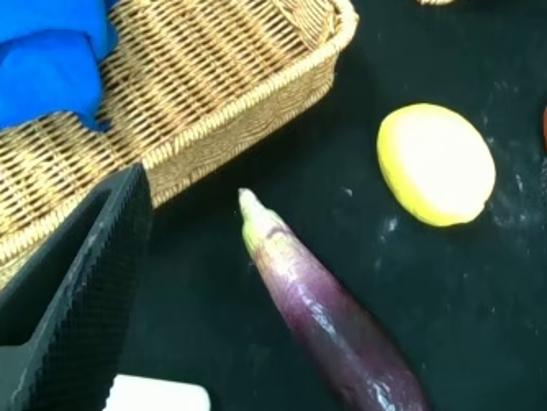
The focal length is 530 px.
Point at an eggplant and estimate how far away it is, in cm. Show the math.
Pixel: (333, 325)
Opposite edges: (299, 340), (353, 298)
Apparent size = sqrt((353 - 299)**2 + (340 - 298)**2) = 68 px
True size ~ 3.8 cm
Depth = focal length * true size / apparent size = 530 * 3.8 / 68 = 29.6 cm
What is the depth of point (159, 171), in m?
0.284
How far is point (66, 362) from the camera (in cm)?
7.8
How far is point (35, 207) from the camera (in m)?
0.312
